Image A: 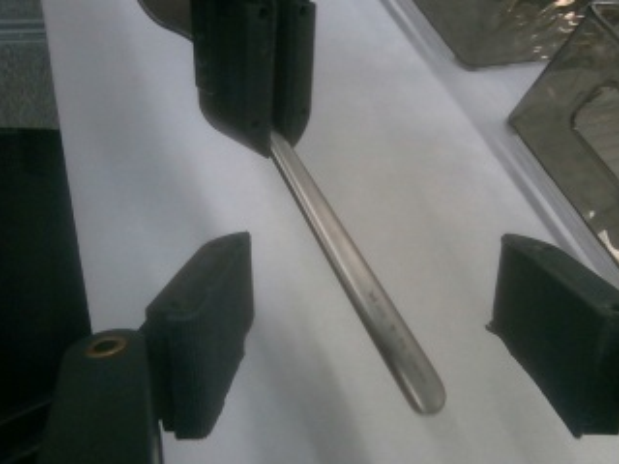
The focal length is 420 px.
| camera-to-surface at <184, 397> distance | 67 mm. |
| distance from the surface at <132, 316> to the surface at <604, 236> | 231 mm. |
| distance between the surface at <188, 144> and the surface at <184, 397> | 157 mm. |
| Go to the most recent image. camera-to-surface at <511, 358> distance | 176 mm. |
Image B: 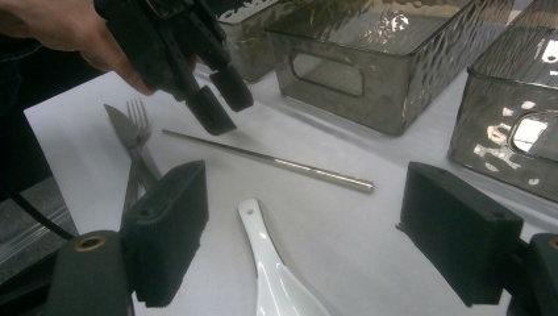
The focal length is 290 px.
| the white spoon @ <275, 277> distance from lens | 179 mm. |
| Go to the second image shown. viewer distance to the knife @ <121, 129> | 327 mm. |
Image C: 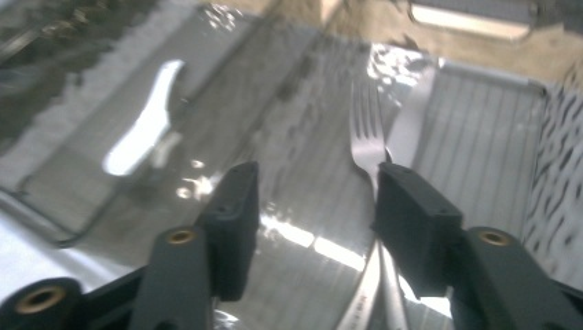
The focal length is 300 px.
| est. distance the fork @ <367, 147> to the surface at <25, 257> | 251 mm. |
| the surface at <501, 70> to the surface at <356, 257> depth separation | 54 mm. |
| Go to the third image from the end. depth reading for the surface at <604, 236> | 215 mm. |
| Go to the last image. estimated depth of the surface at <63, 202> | 223 mm. |
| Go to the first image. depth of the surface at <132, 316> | 157 mm. |
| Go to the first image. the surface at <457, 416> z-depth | 159 mm. |
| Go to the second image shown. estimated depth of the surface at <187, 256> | 81 mm. |
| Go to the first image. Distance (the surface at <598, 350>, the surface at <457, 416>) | 105 mm. |
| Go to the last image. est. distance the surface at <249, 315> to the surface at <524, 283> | 151 mm. |
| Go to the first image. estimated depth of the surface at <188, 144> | 203 mm. |
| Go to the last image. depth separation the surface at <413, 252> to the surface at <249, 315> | 95 mm. |
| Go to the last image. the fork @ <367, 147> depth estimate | 217 mm. |
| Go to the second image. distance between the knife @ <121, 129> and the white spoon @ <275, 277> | 256 mm. |
